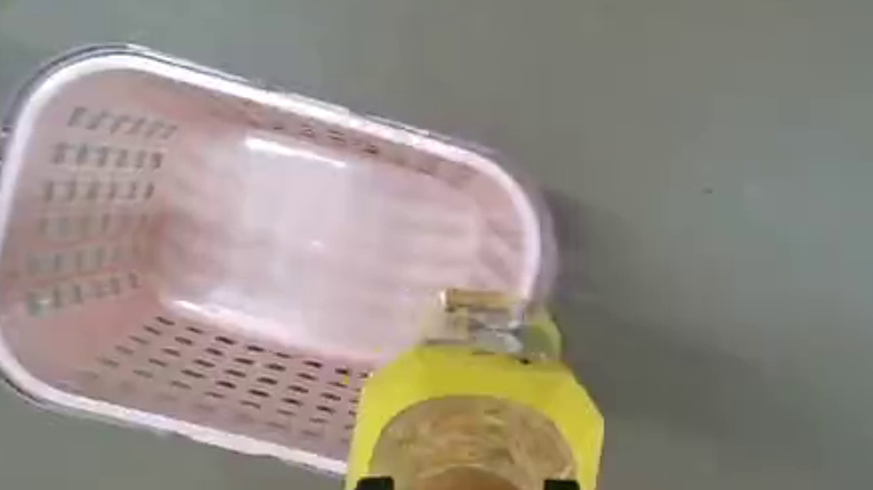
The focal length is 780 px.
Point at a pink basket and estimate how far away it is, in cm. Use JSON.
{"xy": [210, 247], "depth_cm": 57.5}
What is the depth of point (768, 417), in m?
0.635
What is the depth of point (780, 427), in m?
0.637
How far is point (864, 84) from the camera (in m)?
0.606
